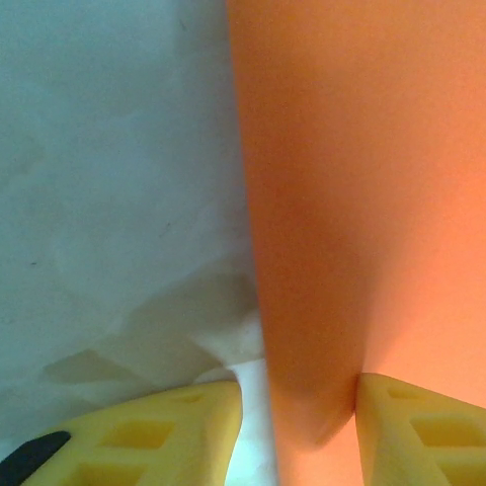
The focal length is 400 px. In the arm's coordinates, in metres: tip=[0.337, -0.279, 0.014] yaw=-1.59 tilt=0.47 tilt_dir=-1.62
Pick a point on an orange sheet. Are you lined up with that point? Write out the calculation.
Orange sheet: at (411, 129)
Where the gripper would land: (291, 391)
Error right in the image ≈ 0.025 m
Error up in the image ≈ 0.058 m
Image right, in the arm's axes = (cos(yaw), sin(yaw)) = (cos(-1.59), sin(-1.59)) = (-0.019, -1.000)
Image up, in the arm's axes = (-sin(yaw), cos(yaw)) = (1.000, -0.019)
Move = error right × image right + error up × image up = 0.025 × (-0.019, -1.000) + 0.058 × (1.000, -0.019) = (0.058, -0.026) m
New position = tip + move = (0.337, -0.279) + (0.058, -0.026) = (0.395, -0.305) m
Length of the move = √(0.058² + (-0.026)²) = 0.064 m
Lined up (within 0.02 m)? 0.064 ≥ 0.02, so no
